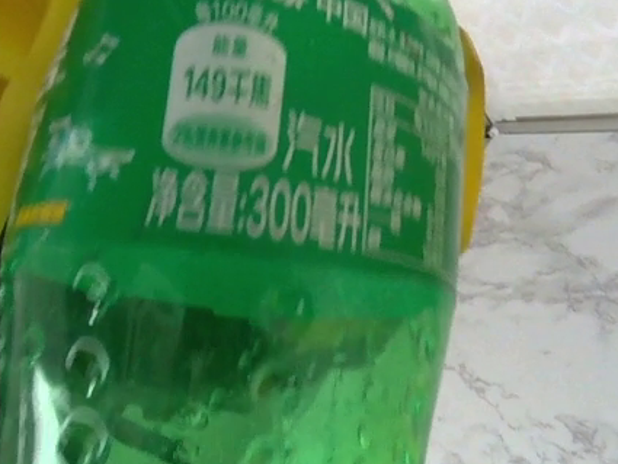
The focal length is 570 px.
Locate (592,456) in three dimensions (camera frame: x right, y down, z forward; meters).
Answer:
(0.227, 0.179, 0.439)

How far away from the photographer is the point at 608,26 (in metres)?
0.596

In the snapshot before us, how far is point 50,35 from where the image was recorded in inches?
2.76

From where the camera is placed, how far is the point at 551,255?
59.8cm

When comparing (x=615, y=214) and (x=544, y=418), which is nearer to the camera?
(x=544, y=418)

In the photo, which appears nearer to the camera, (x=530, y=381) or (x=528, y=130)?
(x=530, y=381)

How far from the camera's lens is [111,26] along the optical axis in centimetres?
6.3

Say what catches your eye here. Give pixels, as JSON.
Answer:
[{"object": "label", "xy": [233, 102]}]

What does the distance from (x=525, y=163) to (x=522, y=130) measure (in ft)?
0.250

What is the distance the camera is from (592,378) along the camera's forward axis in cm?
48.0

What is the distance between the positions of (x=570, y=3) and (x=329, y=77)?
2.107ft

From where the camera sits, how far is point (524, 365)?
53.4cm

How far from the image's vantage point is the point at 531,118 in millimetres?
781

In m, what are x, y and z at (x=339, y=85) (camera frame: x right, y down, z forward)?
(0.003, -0.016, 0.063)

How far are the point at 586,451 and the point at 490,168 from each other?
1.343ft

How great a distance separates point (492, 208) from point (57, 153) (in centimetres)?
69.3

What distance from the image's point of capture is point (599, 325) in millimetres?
509
